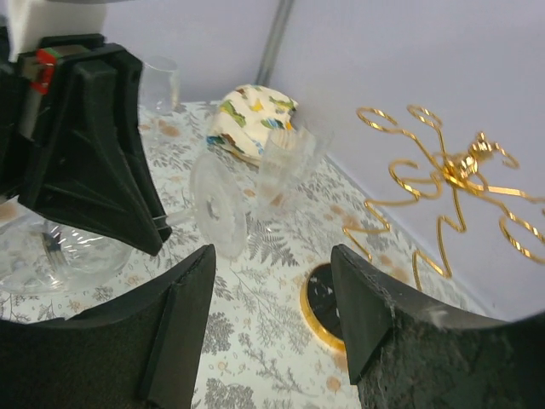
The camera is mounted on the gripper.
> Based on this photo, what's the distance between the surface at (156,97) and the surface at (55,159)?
43.1 cm
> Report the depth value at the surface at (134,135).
21.2 cm
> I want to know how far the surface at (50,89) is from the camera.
15.6 cm
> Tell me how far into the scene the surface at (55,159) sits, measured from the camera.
18.2 cm
